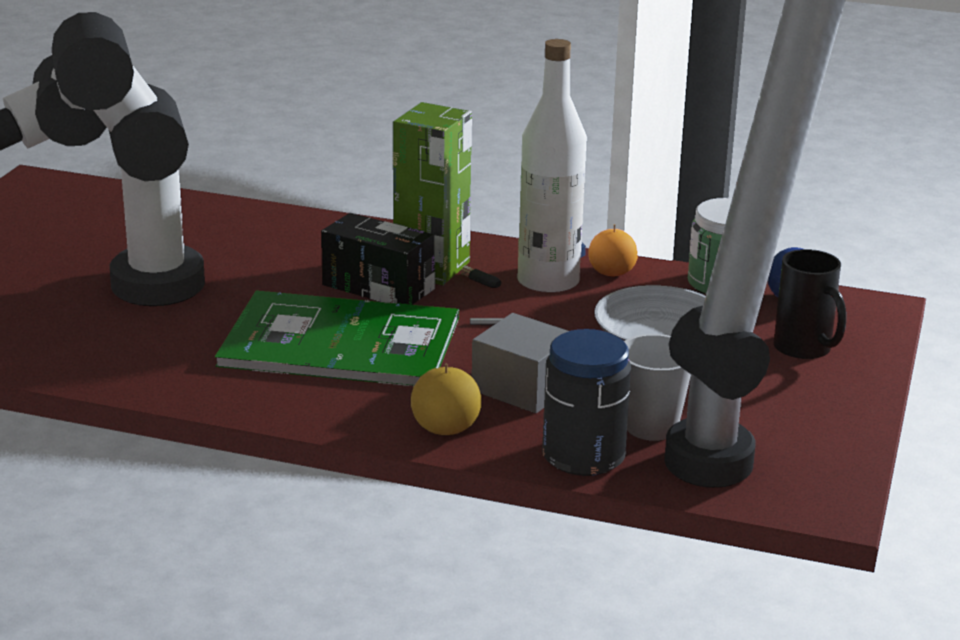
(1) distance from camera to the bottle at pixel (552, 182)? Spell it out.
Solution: two hundred seven centimetres
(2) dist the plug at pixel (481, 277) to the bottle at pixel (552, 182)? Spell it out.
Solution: sixteen centimetres
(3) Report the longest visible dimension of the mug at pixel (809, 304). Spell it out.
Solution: twelve centimetres
